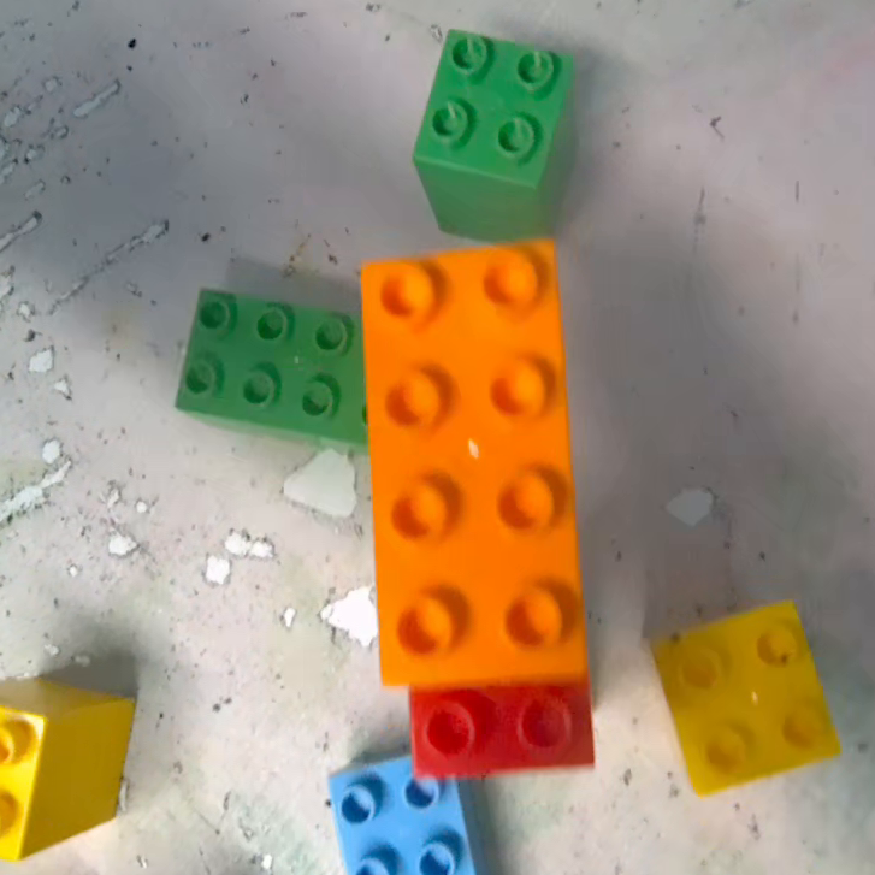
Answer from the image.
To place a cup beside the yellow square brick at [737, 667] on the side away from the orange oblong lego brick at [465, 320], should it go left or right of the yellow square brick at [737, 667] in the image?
right
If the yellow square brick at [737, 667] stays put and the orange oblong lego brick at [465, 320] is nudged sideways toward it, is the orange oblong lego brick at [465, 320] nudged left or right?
right
